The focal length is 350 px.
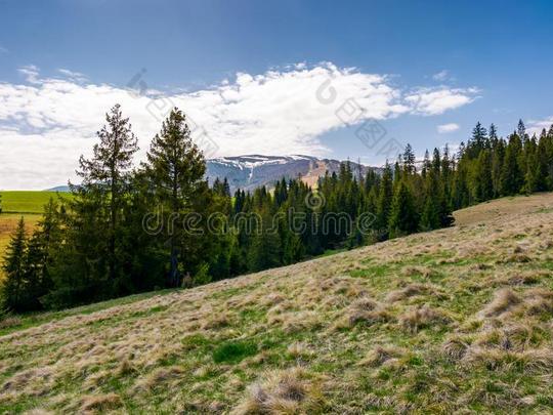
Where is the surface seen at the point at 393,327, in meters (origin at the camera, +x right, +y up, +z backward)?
(2.75, -2.83, -8.36)

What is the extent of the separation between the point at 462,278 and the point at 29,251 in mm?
44815

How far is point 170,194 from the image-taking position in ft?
101

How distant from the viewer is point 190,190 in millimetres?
31344

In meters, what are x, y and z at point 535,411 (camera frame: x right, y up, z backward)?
(3.44, -2.72, -4.79)

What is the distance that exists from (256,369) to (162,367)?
8.61 feet

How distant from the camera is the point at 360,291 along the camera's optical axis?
457 inches

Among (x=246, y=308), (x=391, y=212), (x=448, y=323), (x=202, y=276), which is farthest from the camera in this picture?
(x=391, y=212)

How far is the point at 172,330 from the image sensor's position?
11.9 metres

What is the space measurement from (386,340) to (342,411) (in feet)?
8.86

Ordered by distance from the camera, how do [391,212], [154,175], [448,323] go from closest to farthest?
1. [448,323]
2. [154,175]
3. [391,212]

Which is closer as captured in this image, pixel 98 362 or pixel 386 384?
pixel 386 384

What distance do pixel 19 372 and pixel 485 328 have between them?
1342 cm

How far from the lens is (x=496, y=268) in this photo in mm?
11744

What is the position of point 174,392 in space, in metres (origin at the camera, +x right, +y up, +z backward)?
(-2.16, -3.92, -7.30)

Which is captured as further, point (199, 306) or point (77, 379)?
point (199, 306)

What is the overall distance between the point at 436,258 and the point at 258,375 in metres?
10.8

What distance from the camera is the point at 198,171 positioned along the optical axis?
31.6 meters

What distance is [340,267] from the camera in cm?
1768

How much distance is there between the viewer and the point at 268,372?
23.4 ft

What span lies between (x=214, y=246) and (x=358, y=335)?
26.1 metres

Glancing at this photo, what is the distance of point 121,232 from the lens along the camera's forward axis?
3060 centimetres
